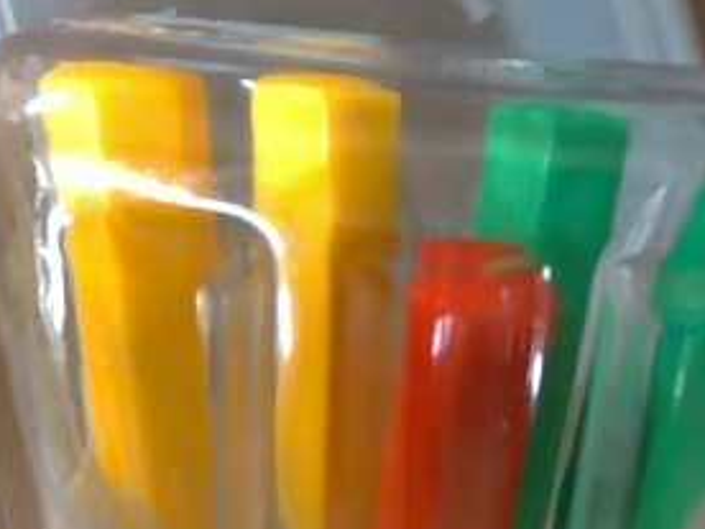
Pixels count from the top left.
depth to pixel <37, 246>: 31.1 cm
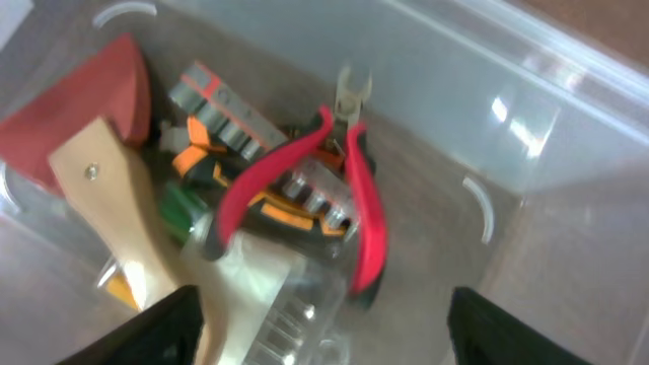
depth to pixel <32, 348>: 17.9 cm
